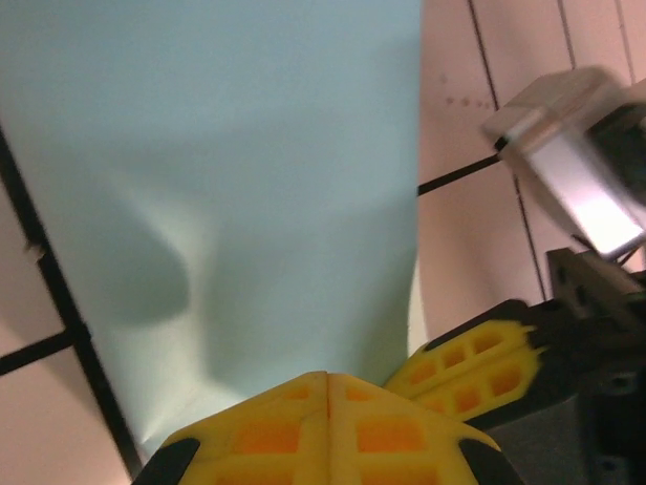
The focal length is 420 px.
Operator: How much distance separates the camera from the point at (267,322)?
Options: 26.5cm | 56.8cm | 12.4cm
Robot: 12.4cm
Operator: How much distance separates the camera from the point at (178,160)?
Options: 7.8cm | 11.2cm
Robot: 11.2cm
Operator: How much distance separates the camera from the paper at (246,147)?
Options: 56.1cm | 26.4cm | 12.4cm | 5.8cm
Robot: 12.4cm
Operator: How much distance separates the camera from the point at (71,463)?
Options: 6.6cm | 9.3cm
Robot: 9.3cm
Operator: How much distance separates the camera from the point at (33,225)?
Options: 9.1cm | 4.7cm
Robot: 9.1cm
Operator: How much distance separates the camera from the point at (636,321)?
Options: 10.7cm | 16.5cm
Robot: 10.7cm
